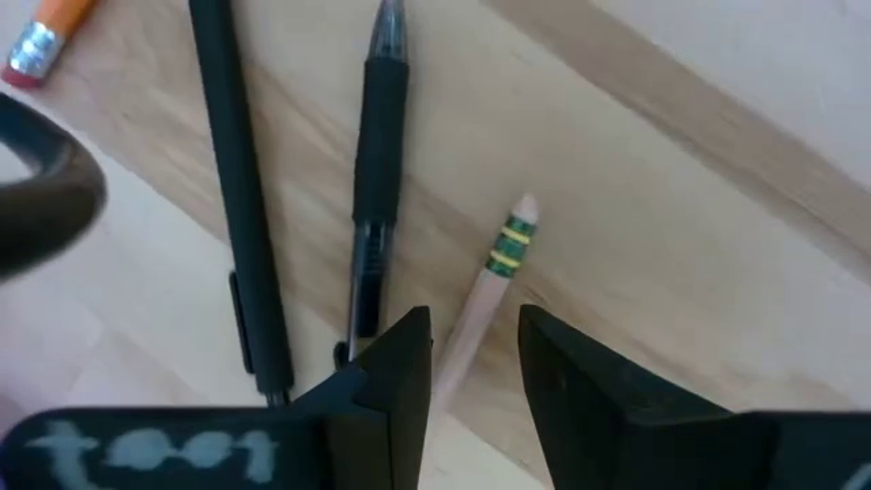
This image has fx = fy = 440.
Q: Check the distance from my fingertips to the black pen at <377, 151>.
A: 5.0 centimetres.
Q: How far forward of the tool tip is the green-banded ferrule at <511, 245>, along the tool axis?
A: 0.7 centimetres.
Q: gripper to the longer black marker at <242, 204>: go left or go right?
A: Left.
